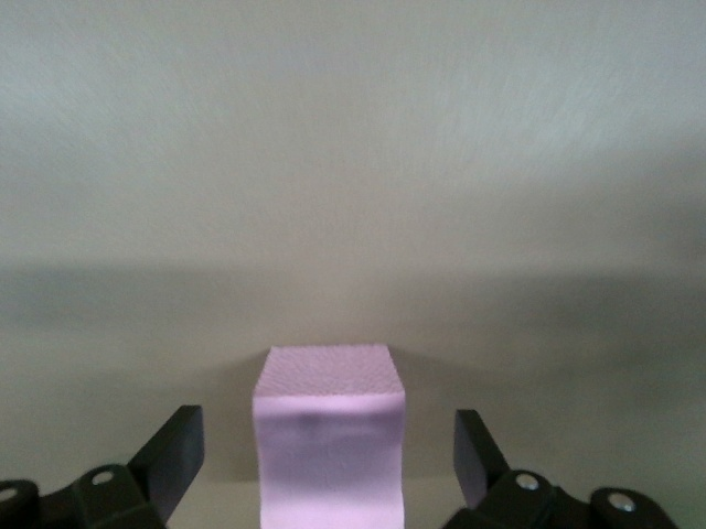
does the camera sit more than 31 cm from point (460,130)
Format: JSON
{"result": false}
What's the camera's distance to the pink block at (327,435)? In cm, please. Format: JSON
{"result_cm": 17.0}
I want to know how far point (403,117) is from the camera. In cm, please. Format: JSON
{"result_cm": 20.7}
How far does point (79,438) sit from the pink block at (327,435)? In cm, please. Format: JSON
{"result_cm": 14.7}
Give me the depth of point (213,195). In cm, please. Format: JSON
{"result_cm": 20.7}
